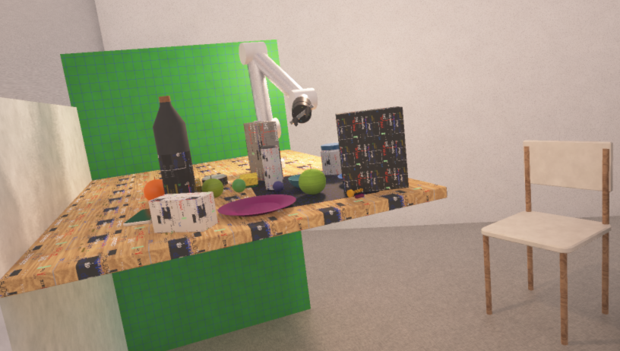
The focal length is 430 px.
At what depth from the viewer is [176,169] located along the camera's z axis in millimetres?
1179

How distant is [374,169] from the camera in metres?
1.118

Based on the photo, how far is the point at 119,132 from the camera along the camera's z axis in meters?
2.048

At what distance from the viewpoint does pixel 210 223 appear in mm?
975

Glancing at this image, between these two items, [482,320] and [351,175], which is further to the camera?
[482,320]

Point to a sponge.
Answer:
(250,179)

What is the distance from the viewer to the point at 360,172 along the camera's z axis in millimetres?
1120

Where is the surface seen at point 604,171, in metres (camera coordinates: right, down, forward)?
(1.360, -0.019, 1.975)

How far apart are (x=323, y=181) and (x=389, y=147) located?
7.81 inches

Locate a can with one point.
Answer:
[271,166]

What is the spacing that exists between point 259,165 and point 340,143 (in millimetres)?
452

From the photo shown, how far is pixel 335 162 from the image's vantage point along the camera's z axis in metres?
1.400

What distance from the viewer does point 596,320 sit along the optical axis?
2.051 meters

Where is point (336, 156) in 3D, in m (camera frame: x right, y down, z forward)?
(0.086, -0.063, 1.397)

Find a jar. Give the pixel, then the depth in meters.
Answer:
(330, 159), 1.400 meters

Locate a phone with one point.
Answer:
[140,218]

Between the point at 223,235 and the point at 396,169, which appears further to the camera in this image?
the point at 396,169

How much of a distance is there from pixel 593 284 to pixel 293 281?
1684 mm

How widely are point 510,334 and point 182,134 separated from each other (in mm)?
1775

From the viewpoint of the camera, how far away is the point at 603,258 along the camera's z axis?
2.052 m

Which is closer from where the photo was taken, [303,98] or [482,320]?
[303,98]
